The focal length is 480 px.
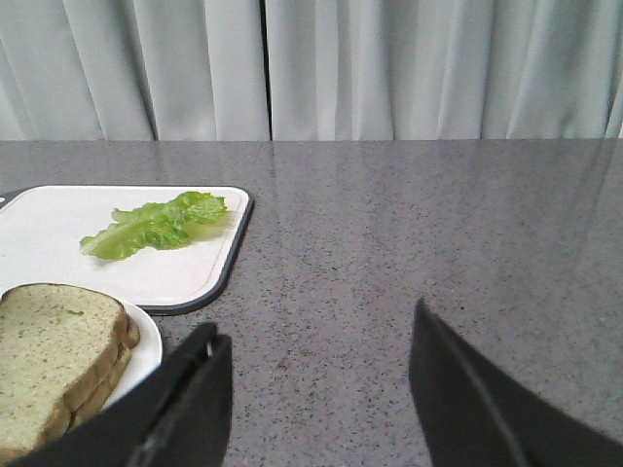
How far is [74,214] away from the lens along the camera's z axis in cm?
58.3

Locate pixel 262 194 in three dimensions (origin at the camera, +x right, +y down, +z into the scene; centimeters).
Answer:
(-6.1, -3.7, 62.8)

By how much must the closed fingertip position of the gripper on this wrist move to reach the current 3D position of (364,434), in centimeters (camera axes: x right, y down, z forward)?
(3.4, 10.8, 20.2)

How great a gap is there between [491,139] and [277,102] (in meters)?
0.35

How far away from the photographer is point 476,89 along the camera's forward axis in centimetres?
72.7

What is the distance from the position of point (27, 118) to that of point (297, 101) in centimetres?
44.9

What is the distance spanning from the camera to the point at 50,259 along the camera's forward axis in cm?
50.2

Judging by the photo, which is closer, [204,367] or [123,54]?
[204,367]

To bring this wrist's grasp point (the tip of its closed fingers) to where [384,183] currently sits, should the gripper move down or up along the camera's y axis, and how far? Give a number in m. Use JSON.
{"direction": "up", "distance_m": 0.085}

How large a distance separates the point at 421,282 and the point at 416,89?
397 mm

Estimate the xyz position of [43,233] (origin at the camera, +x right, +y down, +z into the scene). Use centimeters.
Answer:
(-29.9, 1.3, 54.4)

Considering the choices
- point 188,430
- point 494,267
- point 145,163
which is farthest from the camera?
point 145,163

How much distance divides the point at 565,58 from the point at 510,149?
0.14 m

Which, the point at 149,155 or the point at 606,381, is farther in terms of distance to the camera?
the point at 149,155

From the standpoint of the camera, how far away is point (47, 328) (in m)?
0.35

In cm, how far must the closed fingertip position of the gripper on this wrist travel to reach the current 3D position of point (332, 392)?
25.0

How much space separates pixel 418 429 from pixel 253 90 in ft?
1.89

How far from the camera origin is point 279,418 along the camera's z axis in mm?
331

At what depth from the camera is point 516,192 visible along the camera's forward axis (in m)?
0.61

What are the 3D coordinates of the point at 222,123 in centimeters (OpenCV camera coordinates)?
(-14.1, -16.3, 78.6)

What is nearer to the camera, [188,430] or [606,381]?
[188,430]

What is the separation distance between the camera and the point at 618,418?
323 mm

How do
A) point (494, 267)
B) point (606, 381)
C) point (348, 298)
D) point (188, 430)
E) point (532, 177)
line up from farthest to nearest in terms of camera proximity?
point (532, 177), point (494, 267), point (348, 298), point (606, 381), point (188, 430)

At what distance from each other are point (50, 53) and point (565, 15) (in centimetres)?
75.3

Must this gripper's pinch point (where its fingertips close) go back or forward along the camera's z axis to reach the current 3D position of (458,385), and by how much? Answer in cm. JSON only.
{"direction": "back", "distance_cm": 3.3}

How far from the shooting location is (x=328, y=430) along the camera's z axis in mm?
321

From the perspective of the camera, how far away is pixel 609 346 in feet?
1.24
